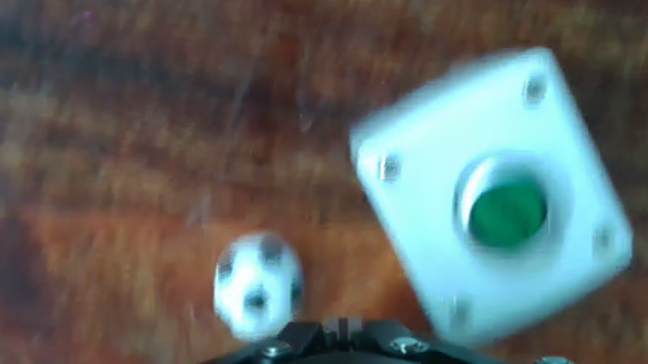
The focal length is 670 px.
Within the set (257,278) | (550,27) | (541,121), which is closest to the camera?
(541,121)

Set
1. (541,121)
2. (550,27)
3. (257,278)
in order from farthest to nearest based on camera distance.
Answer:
(257,278)
(550,27)
(541,121)

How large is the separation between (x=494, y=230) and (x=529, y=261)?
0.83 inches

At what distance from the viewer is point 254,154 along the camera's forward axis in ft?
0.958

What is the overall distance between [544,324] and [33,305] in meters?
0.226

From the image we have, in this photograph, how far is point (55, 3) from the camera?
28.3cm

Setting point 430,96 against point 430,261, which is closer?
point 430,261

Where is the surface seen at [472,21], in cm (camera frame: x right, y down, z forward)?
(6.2, -6.7, 27.7)

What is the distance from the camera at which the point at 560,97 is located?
21.1 centimetres

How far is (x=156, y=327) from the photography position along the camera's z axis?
309 mm

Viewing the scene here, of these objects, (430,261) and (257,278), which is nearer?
(430,261)

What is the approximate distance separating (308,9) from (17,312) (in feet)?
0.608

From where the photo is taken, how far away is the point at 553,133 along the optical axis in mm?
212

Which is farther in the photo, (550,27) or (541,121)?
(550,27)

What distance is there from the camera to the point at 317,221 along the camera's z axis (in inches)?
11.68

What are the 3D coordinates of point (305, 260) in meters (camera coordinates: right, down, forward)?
(-0.008, 0.034, 0.300)

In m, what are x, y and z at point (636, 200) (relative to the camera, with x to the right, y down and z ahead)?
(0.136, 0.008, 0.289)

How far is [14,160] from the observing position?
0.297 meters

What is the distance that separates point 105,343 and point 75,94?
0.111m

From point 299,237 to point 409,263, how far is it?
0.283 feet

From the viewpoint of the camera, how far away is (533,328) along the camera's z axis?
30.2 cm

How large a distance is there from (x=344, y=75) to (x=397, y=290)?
9.8cm

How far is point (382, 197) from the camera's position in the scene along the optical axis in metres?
0.219
